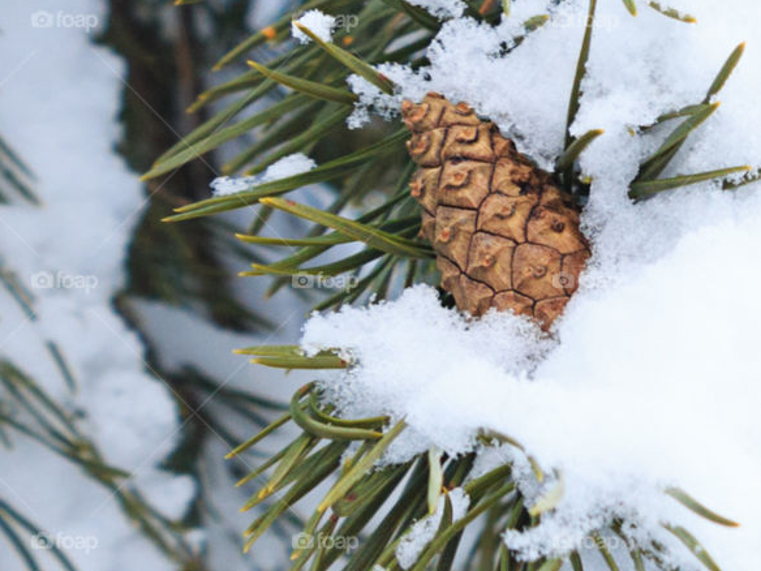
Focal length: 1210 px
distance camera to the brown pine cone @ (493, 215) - 20.3 cm
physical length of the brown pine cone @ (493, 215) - 4.3 cm
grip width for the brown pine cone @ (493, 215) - 2.3 cm
